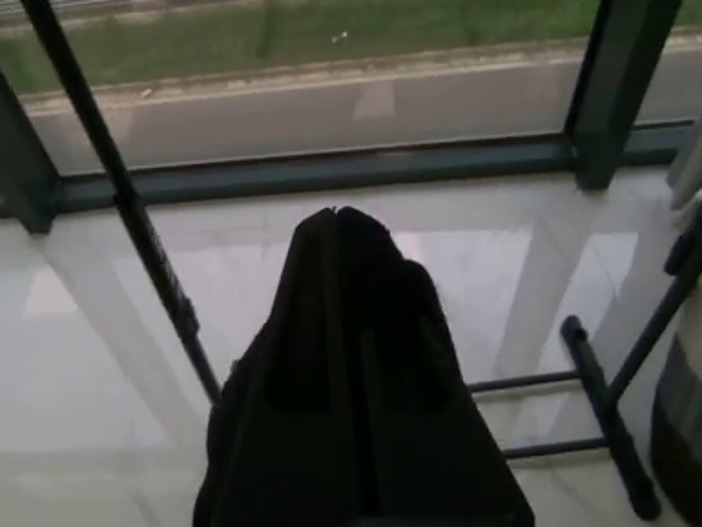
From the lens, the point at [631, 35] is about 1.27 m away.
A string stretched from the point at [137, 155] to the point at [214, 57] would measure 0.36 m.
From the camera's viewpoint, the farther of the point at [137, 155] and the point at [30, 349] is the point at [137, 155].
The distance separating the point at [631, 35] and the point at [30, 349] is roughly 1.43 m.
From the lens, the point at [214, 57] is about 1.26 m away.
